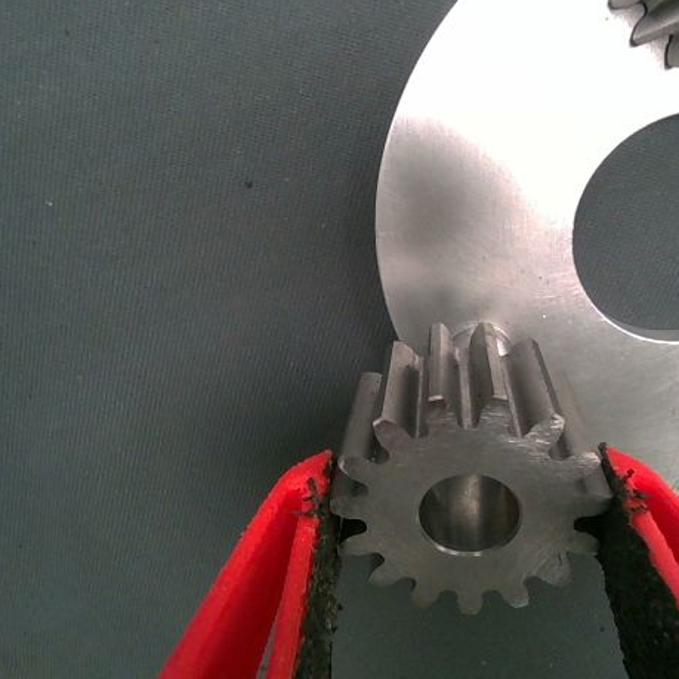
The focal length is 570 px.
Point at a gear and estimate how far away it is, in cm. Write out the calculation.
Position in the image: (482, 431)
Endpoints: (347, 434), (604, 507)
Span in pixels = sqrt((604 - 347)^2 + (507 - 434)^2) = 267 px
True span: about 3.9 cm
Distance = focal length * true span / span in pixels = 570 * 3.9 / 267 = 8.3 cm
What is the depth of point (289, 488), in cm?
8.1
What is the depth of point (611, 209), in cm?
12.9
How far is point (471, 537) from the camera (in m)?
0.091
